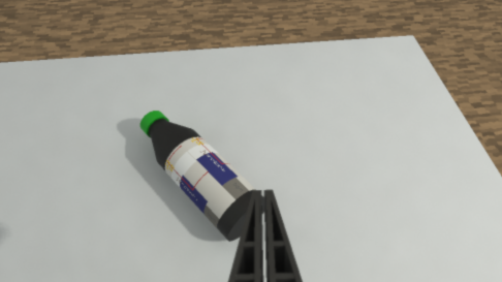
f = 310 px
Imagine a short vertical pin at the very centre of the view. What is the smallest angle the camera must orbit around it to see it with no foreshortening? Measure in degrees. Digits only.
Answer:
55
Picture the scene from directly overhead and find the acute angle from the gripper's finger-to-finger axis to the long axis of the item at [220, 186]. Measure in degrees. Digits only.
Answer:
47
